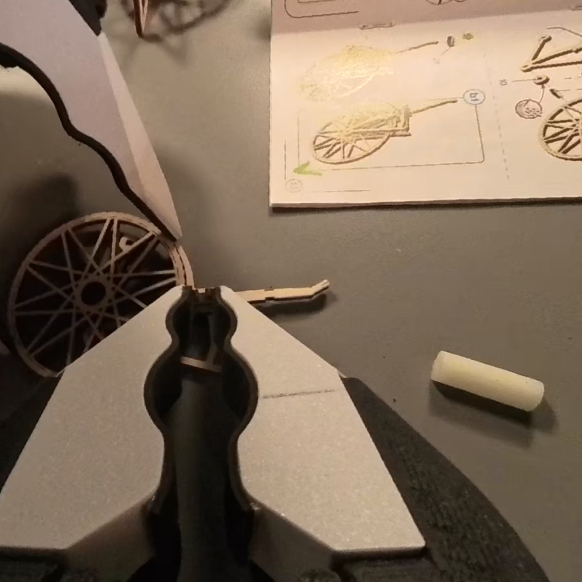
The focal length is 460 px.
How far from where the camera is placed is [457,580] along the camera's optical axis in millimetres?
63

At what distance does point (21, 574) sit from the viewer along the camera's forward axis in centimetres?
5.2

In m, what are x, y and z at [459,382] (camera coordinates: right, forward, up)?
(0.047, 0.146, -0.028)

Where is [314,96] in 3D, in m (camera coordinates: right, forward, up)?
(0.006, 0.199, 0.077)

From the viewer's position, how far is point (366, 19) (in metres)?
0.214

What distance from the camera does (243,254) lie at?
168 mm

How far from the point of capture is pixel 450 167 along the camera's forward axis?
18.6 cm

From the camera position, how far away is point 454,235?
17.5 centimetres

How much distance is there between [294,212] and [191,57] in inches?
3.64

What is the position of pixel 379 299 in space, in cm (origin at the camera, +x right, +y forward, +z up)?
(2.7, 16.3, -0.4)

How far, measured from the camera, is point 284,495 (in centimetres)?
7.0

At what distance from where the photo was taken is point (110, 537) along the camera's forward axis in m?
0.060

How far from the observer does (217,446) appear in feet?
0.455
